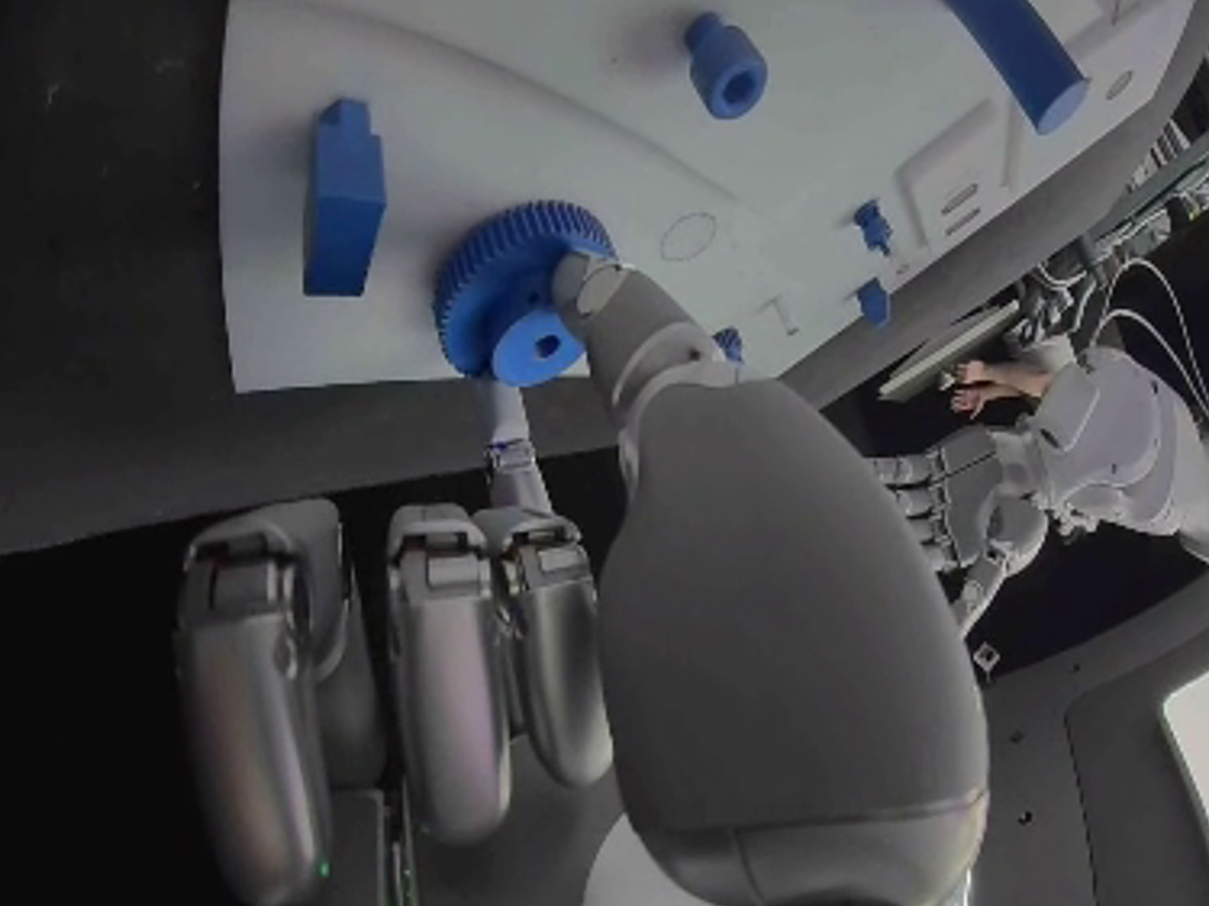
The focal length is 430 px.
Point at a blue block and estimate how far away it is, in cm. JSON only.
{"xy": [346, 191], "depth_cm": 5.8}
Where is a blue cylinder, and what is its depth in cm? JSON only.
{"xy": [730, 75], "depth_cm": 6.3}
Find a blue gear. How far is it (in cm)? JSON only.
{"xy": [491, 304], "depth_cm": 12.1}
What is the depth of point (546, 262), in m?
0.12
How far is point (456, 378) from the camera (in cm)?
17.2
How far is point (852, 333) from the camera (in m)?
0.38
